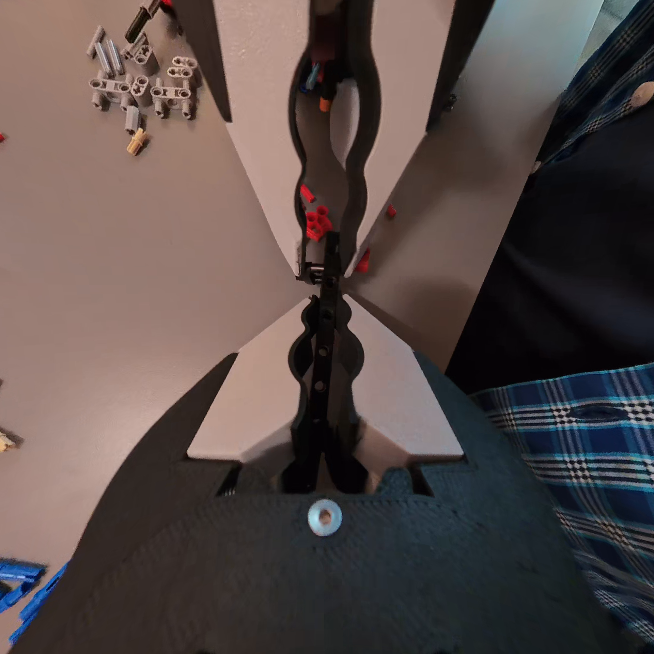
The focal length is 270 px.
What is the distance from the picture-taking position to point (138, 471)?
2.37 inches

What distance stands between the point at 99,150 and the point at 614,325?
297mm

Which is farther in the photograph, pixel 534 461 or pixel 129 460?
pixel 534 461

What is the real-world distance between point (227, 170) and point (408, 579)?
0.205m

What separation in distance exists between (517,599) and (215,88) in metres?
0.131

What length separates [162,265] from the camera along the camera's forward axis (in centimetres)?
15.8

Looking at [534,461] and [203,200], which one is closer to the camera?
[534,461]

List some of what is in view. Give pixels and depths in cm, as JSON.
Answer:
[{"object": "pin", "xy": [313, 275], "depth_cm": 14.0}, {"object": "plaid shirt", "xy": [584, 442], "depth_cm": 10.5}, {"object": "long black beam", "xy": [323, 354], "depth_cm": 12.7}]

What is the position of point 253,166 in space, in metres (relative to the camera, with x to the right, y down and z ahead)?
(-0.025, -0.055, 0.094)

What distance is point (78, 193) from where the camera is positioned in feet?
0.525

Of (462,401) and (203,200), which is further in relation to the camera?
(203,200)

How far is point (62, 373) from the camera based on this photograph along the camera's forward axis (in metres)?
0.142

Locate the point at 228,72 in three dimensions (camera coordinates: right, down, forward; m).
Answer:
(-0.028, -0.073, 0.078)

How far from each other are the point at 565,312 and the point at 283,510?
0.178m

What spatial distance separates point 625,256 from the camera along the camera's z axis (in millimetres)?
137

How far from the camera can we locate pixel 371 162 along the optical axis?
0.098m

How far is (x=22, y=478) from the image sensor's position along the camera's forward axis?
132 mm

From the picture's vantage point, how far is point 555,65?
0.224m
